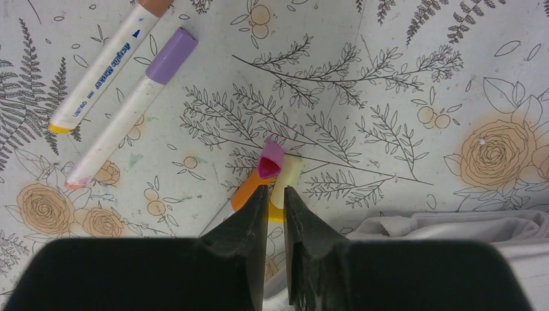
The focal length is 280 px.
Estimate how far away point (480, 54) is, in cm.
14.5
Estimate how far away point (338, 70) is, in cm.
15.2
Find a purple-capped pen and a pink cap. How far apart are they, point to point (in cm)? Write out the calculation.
Purple-capped pen: at (182, 43), depth ≈ 14.5 cm
Pink cap: at (271, 158), depth ≈ 14.0 cm
Difference across the image ≈ 7.6 cm
Depth difference = 14.5 - 14.0 = 0.5 cm
Total distance = √(difference across the image² + depth difference²) = √(7.6² + 0.5²) = 7.6 cm
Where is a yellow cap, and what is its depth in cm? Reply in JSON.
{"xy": [57, 129], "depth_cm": 16.2}
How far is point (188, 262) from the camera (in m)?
0.04
